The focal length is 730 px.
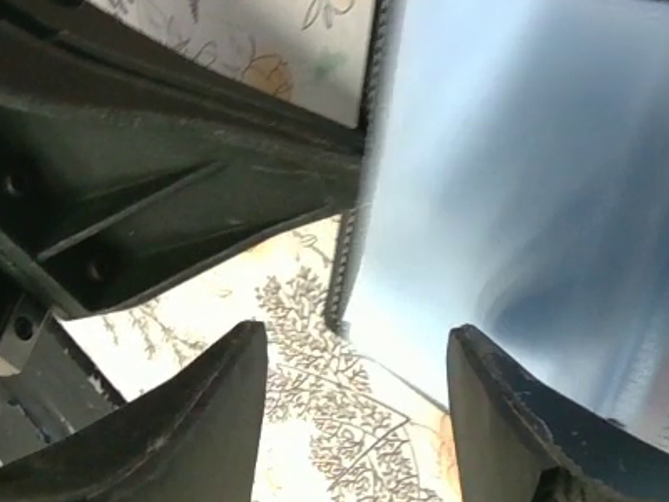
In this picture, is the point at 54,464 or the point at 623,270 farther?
the point at 623,270

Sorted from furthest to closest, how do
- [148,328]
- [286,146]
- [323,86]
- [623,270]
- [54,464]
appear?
[148,328]
[323,86]
[286,146]
[623,270]
[54,464]

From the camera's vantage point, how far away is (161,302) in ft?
0.840

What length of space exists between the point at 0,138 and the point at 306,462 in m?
0.128

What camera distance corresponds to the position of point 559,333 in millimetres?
148

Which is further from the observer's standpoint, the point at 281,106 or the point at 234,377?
the point at 281,106

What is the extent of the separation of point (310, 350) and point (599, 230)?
0.328 ft

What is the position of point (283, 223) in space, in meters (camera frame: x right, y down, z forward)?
(-0.012, -0.007, 0.172)

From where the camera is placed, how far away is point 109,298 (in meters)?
0.180

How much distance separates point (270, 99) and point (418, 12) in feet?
0.126

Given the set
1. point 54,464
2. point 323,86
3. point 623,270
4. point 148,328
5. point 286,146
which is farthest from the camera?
point 148,328

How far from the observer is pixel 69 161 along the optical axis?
0.162 m

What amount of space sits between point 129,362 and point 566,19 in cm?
21.4

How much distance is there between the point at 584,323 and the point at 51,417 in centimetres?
27.8

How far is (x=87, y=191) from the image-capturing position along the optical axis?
0.167 metres

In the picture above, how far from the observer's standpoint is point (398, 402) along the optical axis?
0.191m

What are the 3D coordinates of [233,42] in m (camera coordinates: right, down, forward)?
(-0.028, -0.057, 0.200)

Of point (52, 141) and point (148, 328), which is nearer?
point (52, 141)

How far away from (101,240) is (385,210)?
6.9 cm

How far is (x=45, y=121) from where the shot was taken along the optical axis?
0.154 metres

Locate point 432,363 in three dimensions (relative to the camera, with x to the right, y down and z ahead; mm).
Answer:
(24, 28, 179)

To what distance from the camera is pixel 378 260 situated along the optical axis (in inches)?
7.09

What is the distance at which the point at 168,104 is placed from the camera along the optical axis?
0.152 metres
